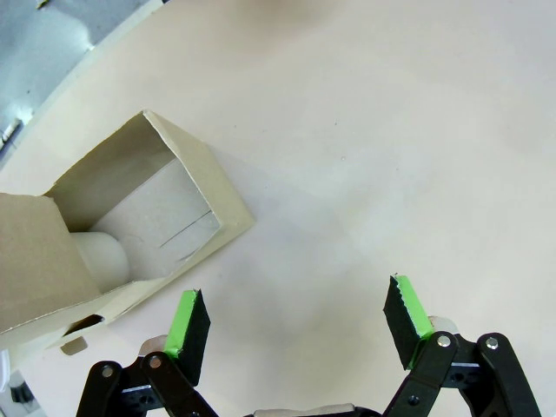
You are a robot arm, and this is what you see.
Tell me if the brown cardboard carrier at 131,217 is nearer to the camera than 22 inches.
yes
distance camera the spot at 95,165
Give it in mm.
Looks like 179 millimetres.
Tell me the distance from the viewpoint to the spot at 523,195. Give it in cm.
Roughly 21.2 centimetres from the viewpoint.
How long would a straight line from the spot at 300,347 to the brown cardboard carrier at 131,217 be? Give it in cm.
roughly 17.8 centimetres
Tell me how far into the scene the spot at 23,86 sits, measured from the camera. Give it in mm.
Estimated at 1384 millimetres.
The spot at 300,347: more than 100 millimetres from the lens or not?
yes
